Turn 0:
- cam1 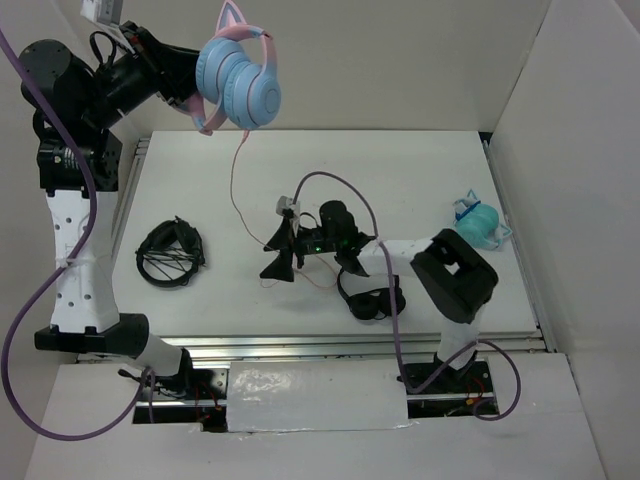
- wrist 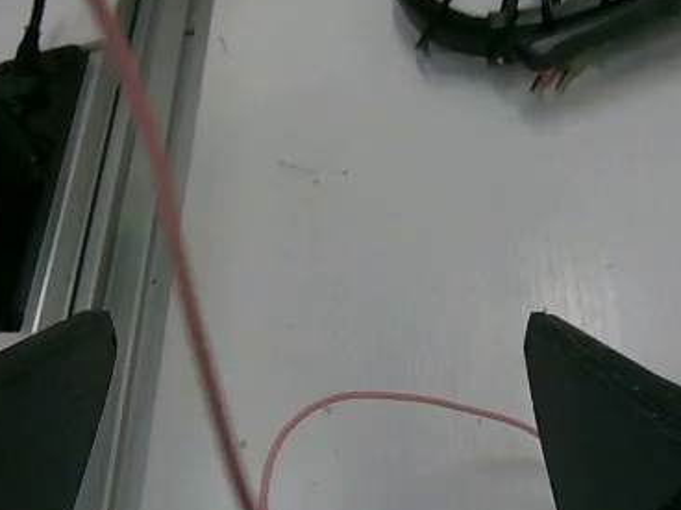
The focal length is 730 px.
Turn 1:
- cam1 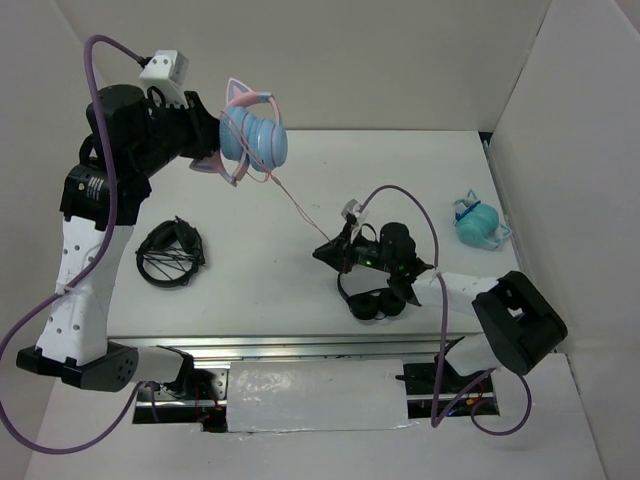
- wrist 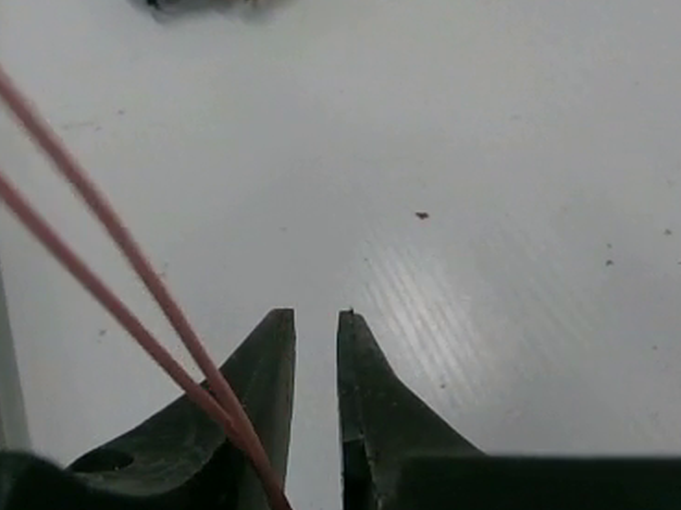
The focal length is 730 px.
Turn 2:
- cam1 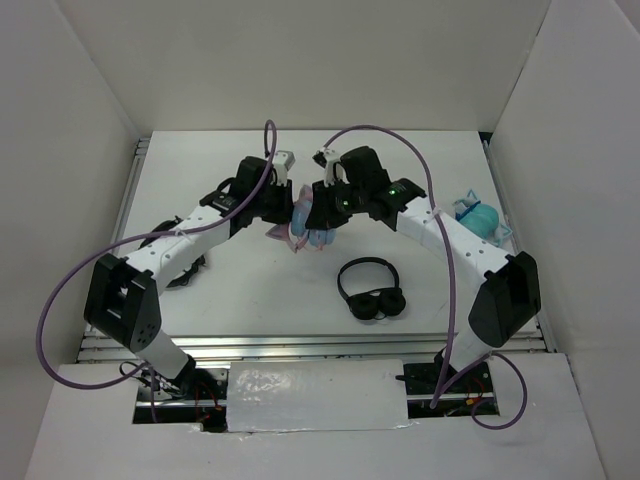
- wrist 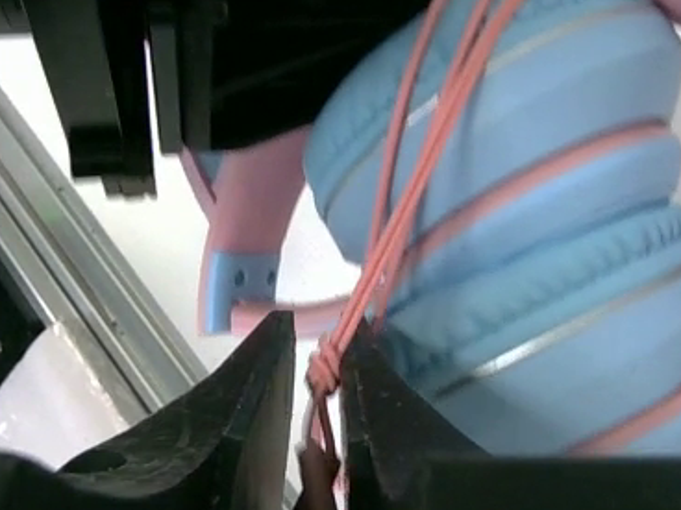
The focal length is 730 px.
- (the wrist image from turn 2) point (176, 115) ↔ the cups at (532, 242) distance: 7.3cm
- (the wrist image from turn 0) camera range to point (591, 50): 35.0cm
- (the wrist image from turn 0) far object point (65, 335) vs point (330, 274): Point (330, 274)
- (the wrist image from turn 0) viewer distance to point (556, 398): 12.8cm
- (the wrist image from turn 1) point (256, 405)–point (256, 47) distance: 34.3cm
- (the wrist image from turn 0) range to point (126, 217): 40.4cm
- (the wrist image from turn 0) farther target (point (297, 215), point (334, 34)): Point (334, 34)
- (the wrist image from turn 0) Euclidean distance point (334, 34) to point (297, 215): 12.3cm
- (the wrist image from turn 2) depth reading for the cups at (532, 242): 13.6cm
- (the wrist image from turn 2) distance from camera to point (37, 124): 47.8cm
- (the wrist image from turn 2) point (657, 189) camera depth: 14.1cm
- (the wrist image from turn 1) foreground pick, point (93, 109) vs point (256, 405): Point (256, 405)
